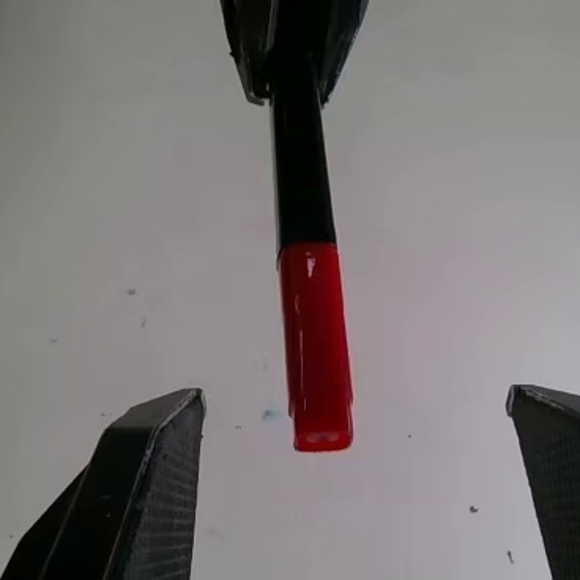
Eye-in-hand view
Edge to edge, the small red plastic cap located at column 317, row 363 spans 1 cm.
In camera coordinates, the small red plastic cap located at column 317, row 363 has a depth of 10 cm.
